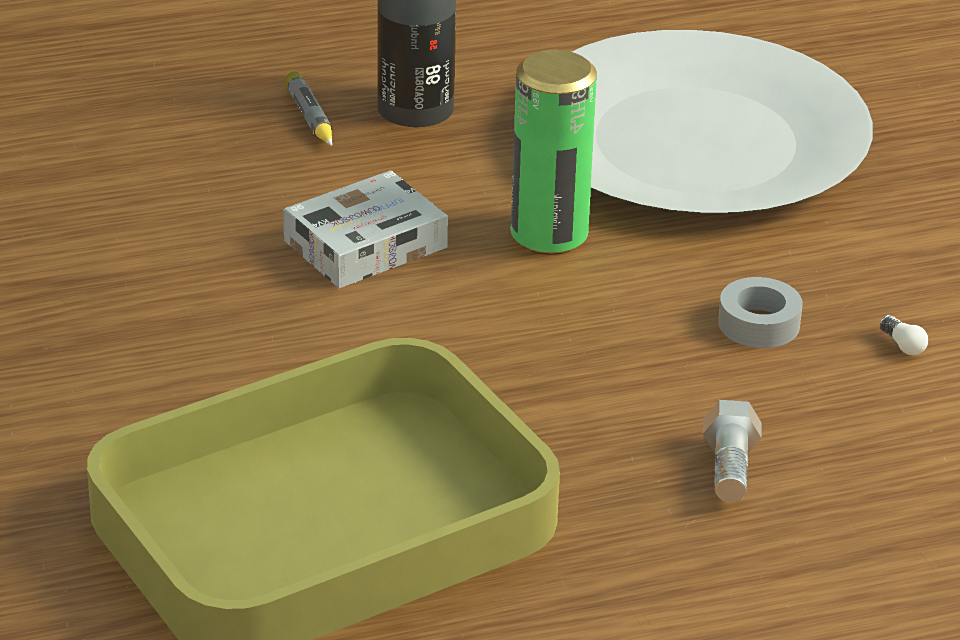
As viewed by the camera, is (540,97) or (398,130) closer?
(540,97)

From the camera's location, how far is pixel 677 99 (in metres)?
2.015

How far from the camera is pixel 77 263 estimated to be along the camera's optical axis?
6.008 ft

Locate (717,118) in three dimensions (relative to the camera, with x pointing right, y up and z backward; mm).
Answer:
(173, 147, -1994)

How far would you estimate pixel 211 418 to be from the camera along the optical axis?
1.648 meters

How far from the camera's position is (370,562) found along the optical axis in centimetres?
152.9

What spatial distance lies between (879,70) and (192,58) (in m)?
0.518

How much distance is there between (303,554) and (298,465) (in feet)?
0.272

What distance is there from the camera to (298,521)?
63.52 inches

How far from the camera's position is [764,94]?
2.019 metres

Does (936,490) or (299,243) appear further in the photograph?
(299,243)

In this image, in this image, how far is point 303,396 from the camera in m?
1.680

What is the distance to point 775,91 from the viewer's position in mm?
2018

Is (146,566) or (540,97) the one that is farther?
(540,97)

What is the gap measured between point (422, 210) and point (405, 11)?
16.7 centimetres

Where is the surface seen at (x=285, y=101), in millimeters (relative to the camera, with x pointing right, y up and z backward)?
(-143, 161, -2008)

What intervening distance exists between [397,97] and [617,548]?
491 millimetres
